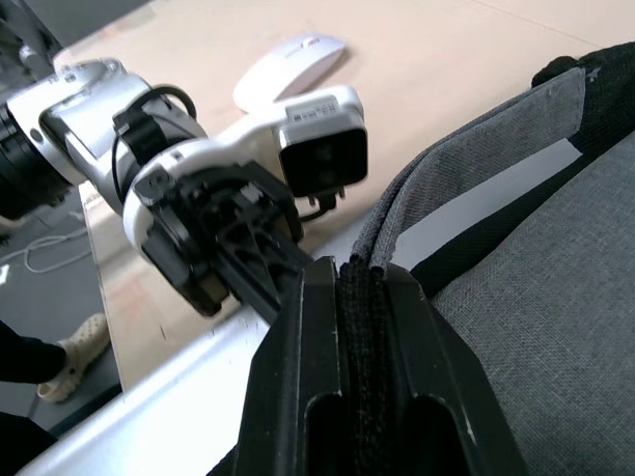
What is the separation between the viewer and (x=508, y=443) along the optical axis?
5.6cm

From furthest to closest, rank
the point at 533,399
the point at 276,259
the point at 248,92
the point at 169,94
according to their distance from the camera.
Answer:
the point at 248,92 → the point at 169,94 → the point at 276,259 → the point at 533,399

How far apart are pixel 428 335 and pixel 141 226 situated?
0.12 meters

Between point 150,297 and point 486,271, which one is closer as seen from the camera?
point 486,271

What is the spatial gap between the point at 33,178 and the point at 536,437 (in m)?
0.27

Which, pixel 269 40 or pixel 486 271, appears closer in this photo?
pixel 486 271

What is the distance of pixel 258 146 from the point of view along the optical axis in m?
0.17

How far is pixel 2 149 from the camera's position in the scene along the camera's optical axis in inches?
8.76

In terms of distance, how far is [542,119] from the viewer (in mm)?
134

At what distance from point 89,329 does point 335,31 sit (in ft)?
3.25

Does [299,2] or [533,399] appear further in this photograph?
[299,2]

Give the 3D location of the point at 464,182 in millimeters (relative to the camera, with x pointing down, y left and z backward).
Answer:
(-17, -44, -122)

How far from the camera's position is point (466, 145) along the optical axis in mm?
117

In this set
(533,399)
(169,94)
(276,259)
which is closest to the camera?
(533,399)

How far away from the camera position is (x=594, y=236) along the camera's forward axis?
130 mm

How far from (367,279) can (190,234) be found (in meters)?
0.08

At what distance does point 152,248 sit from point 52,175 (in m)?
0.13

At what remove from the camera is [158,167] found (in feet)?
0.48

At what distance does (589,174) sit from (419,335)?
12.3 cm

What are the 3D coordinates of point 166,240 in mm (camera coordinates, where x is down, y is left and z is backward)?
(1, 57, -153)

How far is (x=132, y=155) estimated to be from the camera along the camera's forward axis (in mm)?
184

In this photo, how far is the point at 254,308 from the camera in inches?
5.68

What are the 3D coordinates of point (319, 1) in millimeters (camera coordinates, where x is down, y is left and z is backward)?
(-262, -2, -445)
